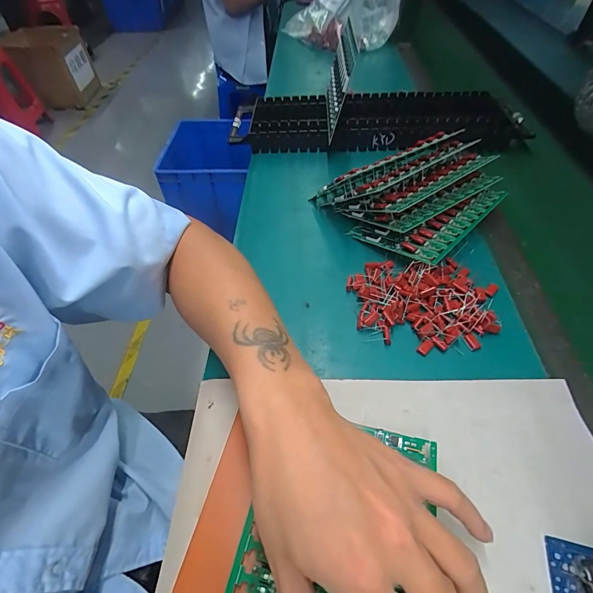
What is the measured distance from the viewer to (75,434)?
32.9 centimetres

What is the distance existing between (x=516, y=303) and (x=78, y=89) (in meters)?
2.690

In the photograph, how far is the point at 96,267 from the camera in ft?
0.871

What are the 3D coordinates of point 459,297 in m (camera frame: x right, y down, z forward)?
(0.161, 0.001, 0.346)

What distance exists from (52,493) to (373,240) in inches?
15.72

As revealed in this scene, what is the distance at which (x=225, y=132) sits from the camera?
1527 mm

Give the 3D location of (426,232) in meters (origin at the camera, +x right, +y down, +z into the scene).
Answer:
(0.146, -0.071, 0.392)

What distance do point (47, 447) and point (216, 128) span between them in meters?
1.535

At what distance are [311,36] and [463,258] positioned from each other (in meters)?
0.734

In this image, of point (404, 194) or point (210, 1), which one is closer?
point (404, 194)

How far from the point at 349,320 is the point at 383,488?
0.181 m

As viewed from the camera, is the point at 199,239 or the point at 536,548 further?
the point at 199,239

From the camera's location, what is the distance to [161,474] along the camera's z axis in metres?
0.415

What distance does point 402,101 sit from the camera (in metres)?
0.580

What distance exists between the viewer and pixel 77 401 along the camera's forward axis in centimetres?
31.6

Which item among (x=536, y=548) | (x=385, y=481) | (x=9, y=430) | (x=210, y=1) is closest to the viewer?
(x=385, y=481)

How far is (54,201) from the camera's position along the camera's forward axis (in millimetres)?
249

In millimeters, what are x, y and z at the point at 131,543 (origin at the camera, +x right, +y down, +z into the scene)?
(-177, 264, 375)

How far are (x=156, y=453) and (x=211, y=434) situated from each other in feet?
0.650

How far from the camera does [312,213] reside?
0.459 m

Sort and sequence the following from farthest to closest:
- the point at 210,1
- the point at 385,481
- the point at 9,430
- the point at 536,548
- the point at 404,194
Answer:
1. the point at 210,1
2. the point at 404,194
3. the point at 9,430
4. the point at 536,548
5. the point at 385,481

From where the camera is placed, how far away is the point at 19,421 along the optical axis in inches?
10.43

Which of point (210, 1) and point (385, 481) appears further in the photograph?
point (210, 1)
